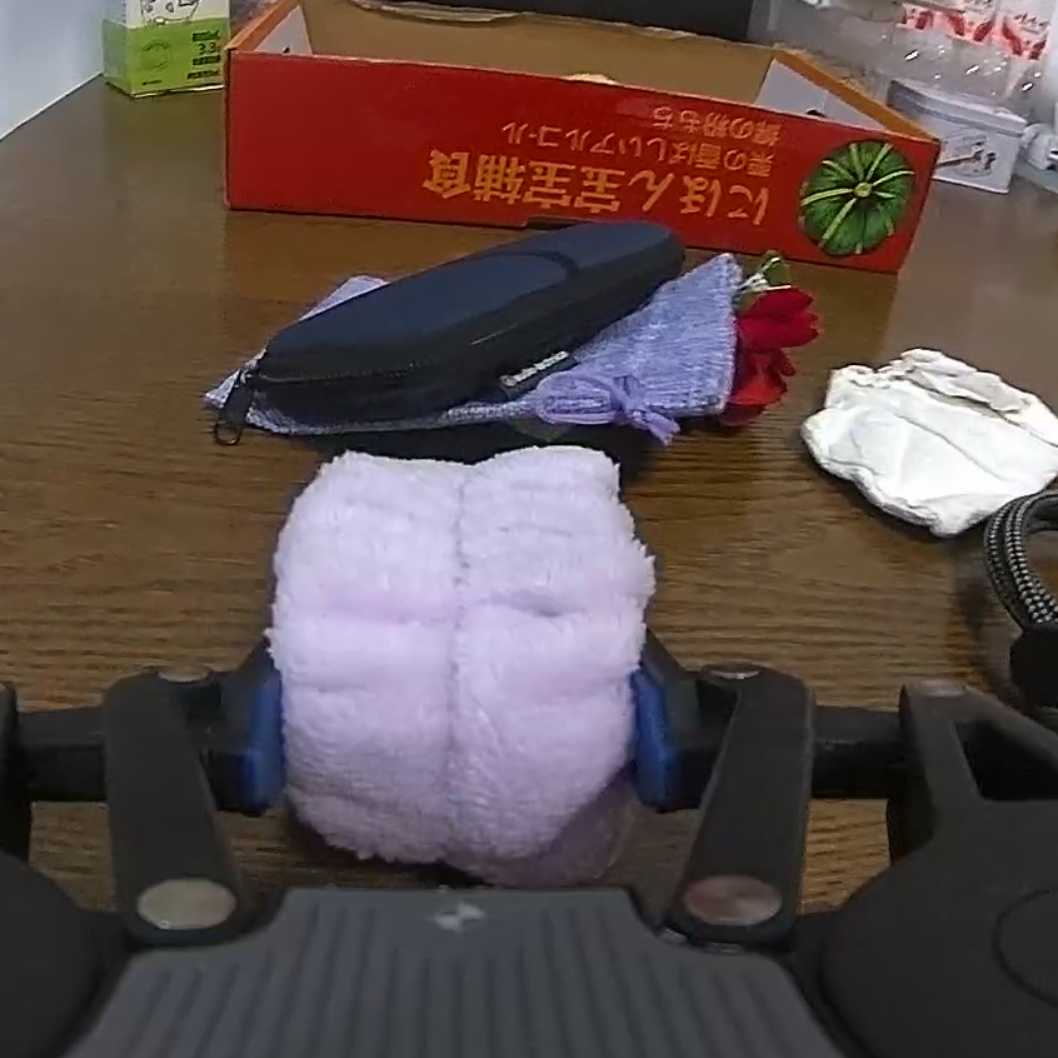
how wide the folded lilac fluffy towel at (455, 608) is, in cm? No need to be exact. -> 5 centimeters
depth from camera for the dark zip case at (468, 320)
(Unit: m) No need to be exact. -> 0.23 meters
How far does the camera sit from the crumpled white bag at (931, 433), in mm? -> 270 millimeters
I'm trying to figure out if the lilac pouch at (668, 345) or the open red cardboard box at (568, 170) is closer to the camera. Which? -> the lilac pouch
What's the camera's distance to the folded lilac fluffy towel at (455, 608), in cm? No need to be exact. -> 12 centimeters
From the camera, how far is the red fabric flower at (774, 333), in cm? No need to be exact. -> 26 centimeters
